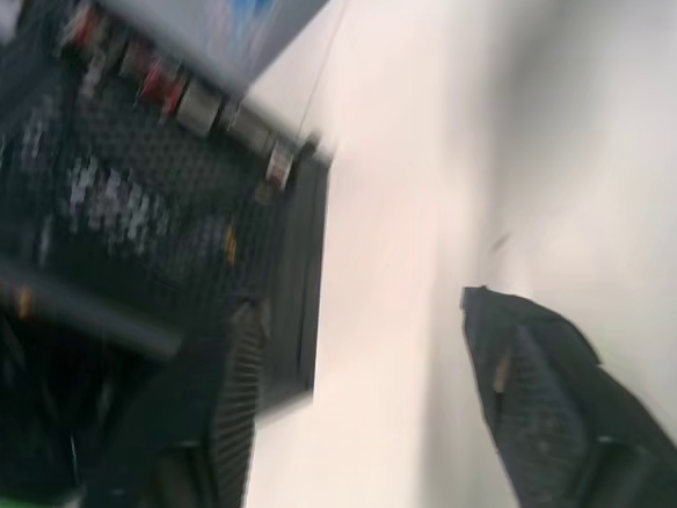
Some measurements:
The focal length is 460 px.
Taking depth into account, the spot at (31, 49) and the spot at (319, 325) are 0.183 meters apart.
The spot at (449, 269) sits 0.177 meters from the camera.
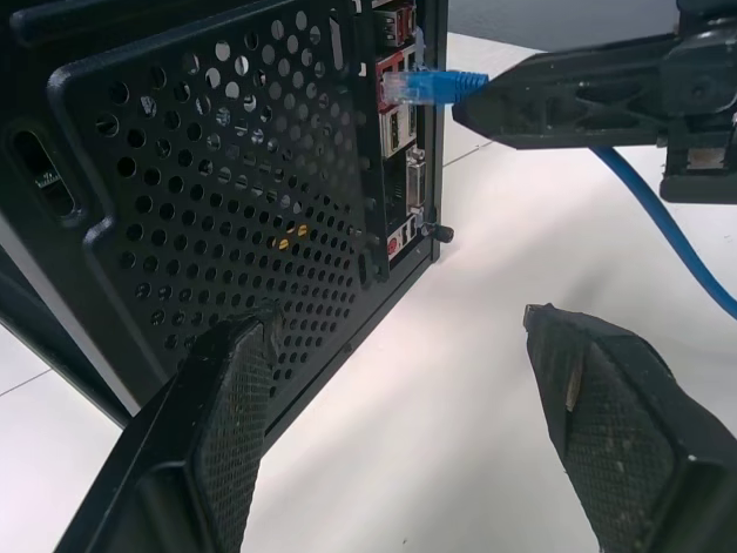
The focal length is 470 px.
Taking depth into account, the spot at (236, 410) and the spot at (464, 487) are 0.141 meters apart.
The spot at (9, 60) sits 0.087 meters from the camera.
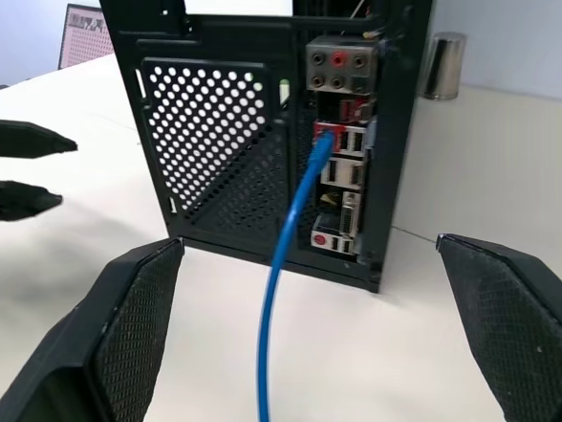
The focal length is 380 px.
Taking depth into account, the spot at (358, 132) and the spot at (129, 408) are 0.184 meters apart.
The spot at (546, 370) sits 0.063 meters from the camera.
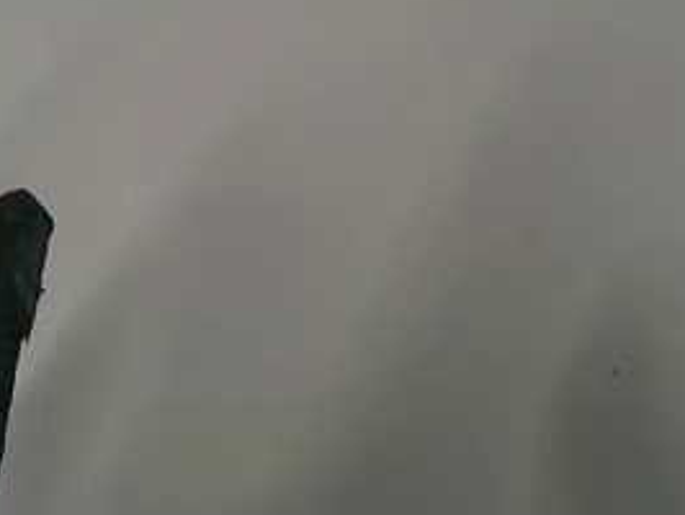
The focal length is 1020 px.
Taking depth into account, the spot at (469, 421) and the spot at (408, 142) are 0.045 meters apart.
The spot at (469, 421) sits 0.142 meters from the camera.
